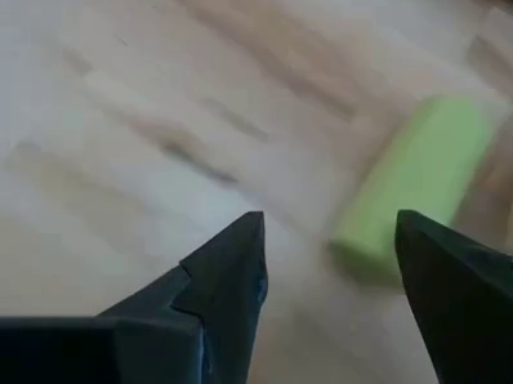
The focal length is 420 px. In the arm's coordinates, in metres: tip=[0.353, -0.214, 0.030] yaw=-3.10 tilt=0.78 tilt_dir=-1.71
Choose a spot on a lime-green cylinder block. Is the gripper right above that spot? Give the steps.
Lime-green cylinder block: pixel (418, 182)
Where the gripper would land: (309, 252)
Gap right in the image: about 0.031 m
Gap up in the image: about 0.020 m
Image right, in the arm's axes = (cos(yaw), sin(yaw)) = (cos(-3.10), sin(-3.10)) = (-0.999, -0.042)
Image up, in the arm's axes = (-sin(yaw), cos(yaw)) = (0.042, -0.999)
Move = gap right * image right + gap up * image up = 0.031 * (-0.999, -0.042) + 0.020 * (0.042, -0.999) = (-0.030, -0.021) m
New position = tip + move = (0.353, -0.214) + (-0.030, -0.021) = (0.323, -0.235) m
Distance to move = sqrt((-0.030)^2 + (-0.021)^2) = 0.037 m
Lined up (within 0.02 m)? 0.037 >= 0.02, so no
